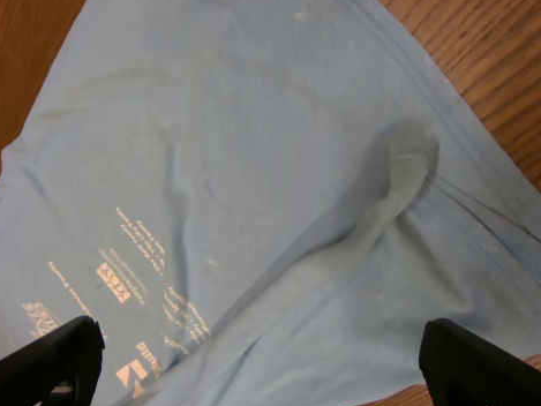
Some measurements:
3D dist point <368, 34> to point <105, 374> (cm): 39.5
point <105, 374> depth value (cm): 38.3
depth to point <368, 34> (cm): 21.6
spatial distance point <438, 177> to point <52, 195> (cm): 34.1
